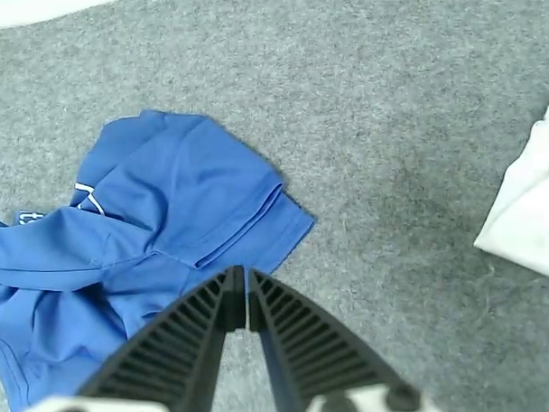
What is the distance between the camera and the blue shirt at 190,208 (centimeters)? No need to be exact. 35 cm
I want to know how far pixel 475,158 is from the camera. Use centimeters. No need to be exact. 32 cm
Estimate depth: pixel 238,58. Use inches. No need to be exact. 16 in
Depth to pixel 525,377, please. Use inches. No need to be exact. 11 in
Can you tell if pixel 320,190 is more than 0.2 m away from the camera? Yes
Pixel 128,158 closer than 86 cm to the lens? Yes
